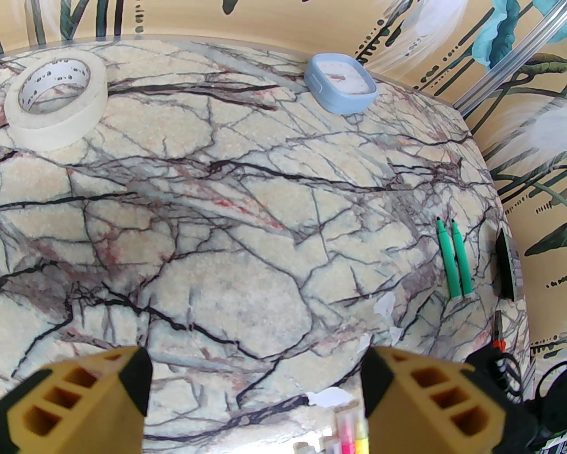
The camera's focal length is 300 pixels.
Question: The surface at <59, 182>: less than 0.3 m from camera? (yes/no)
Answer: yes

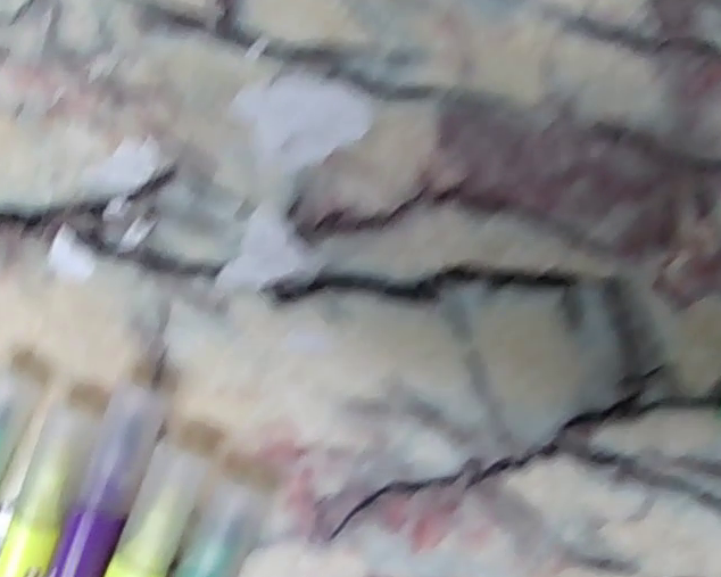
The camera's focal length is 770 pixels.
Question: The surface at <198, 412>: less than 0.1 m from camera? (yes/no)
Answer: no

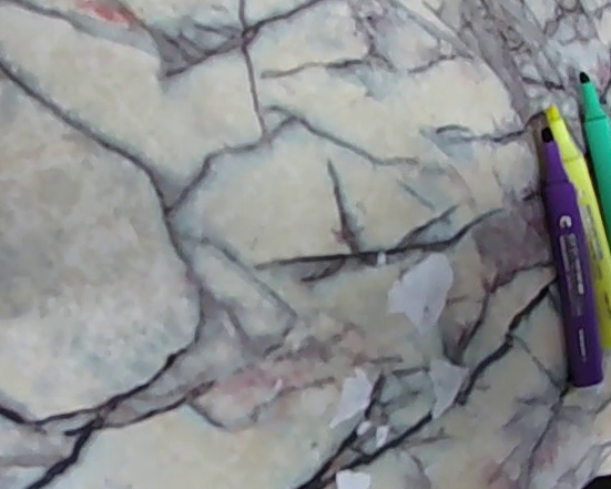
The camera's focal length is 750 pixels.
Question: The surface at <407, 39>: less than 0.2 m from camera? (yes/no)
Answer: no

